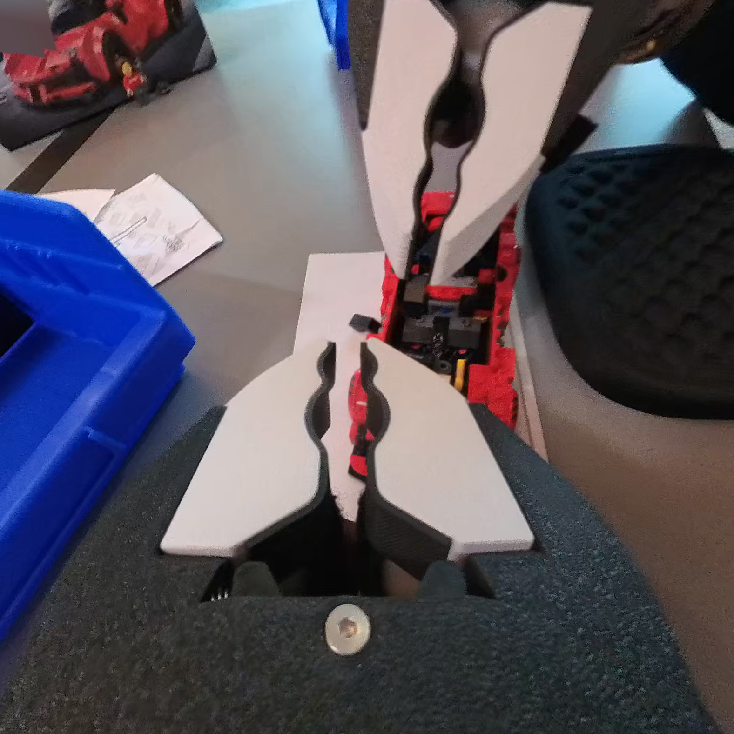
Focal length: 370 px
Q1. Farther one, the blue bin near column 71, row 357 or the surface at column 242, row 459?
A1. The blue bin near column 71, row 357.

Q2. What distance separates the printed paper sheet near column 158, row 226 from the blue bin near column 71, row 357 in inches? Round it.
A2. 5 inches.

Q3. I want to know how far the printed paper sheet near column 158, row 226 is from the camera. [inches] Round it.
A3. 11 inches.

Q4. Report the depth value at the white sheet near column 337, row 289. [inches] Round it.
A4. 9 inches.

